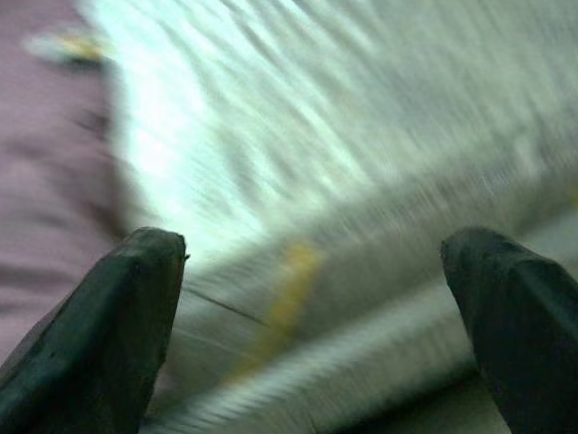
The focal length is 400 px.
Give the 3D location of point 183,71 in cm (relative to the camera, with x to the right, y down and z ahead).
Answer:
(-8.5, -11.7, 32.4)

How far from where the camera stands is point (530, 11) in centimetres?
29.0

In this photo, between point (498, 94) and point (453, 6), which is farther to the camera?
point (453, 6)

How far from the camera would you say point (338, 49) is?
0.30 meters

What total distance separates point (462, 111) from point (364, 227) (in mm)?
95

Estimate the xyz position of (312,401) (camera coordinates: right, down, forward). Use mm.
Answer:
(14, 108, 238)

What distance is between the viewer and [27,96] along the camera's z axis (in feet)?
0.95

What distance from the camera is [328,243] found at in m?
0.19

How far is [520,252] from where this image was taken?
78 millimetres

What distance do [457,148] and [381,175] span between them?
4.3 cm

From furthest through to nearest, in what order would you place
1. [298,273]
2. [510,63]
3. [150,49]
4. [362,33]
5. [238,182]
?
[150,49] > [362,33] > [510,63] > [238,182] > [298,273]

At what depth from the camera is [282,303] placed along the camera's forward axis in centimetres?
19.3

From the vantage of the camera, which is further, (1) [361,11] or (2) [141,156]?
(1) [361,11]

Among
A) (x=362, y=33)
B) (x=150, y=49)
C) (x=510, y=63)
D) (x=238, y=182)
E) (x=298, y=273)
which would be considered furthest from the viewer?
(x=150, y=49)

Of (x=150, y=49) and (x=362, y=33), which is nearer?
(x=362, y=33)

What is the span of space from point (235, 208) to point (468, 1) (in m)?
0.26

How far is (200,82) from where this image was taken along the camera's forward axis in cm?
30.8

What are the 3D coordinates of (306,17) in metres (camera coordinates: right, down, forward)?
(0.016, -0.174, 0.352)

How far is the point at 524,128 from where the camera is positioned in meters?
0.21

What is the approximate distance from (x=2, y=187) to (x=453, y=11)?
33.4 centimetres

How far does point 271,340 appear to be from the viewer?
0.20 meters

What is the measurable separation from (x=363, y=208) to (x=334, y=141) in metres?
0.05

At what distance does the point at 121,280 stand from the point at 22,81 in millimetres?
324
